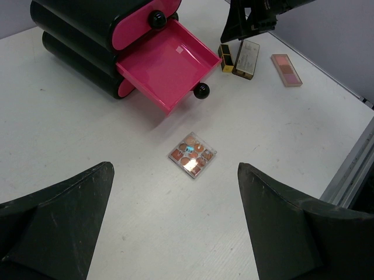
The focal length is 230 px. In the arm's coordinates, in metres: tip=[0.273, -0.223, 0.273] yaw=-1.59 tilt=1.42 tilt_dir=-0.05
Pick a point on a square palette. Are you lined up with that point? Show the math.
Square palette: at (192, 155)
Spot straight below the gripper: (151, 232)
Error right in the image ≈ 0.068 m
Error up in the image ≈ 0.139 m
Image right, in the arm's axes = (cos(yaw), sin(yaw)) = (cos(-1.59), sin(-1.59)) = (-0.019, -1.000)
Image up, in the arm's axes = (-sin(yaw), cos(yaw)) = (1.000, -0.019)
Move = error right · image right + error up · image up = 0.068 · (-0.019, -1.000) + 0.139 · (1.000, -0.019) = (0.138, -0.071) m
Goal = tip + move = (0.273, -0.223) + (0.138, -0.071) = (0.411, -0.294) m
Length of the move = √(0.138² + (-0.071)²) = 0.155 m
Lined up (within 0.02 m)? 0.155 ≥ 0.02, so no
